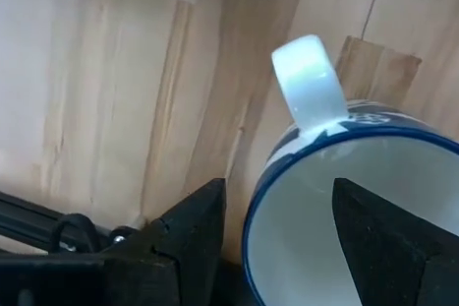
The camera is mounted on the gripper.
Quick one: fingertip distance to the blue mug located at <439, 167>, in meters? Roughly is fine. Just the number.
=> 0.05
